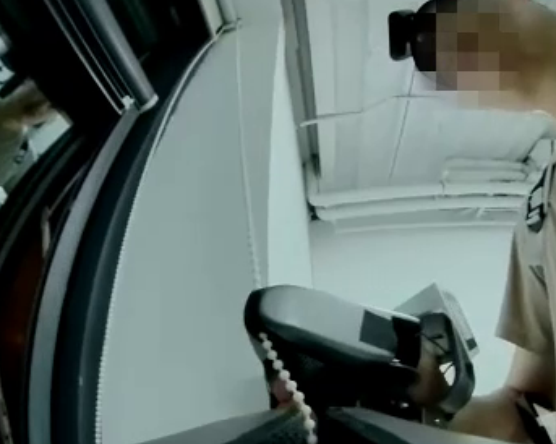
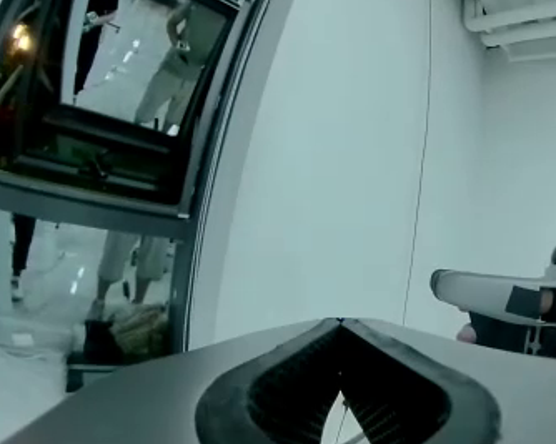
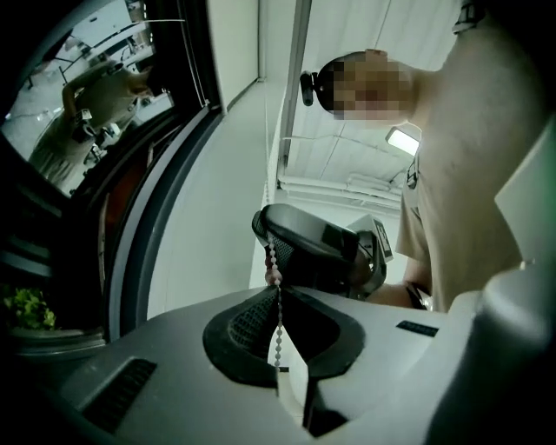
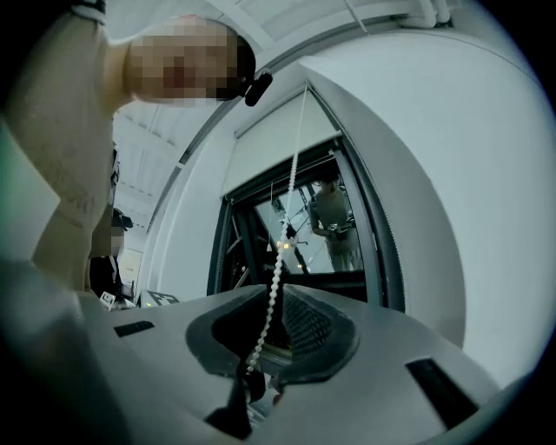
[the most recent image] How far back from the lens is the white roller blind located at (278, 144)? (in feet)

Roughly 2.1 ft.

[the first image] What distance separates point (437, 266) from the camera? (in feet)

Roughly 5.7 ft.

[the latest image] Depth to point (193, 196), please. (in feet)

Roughly 2.2 ft.

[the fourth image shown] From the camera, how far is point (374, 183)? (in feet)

Roughly 1.0 ft.

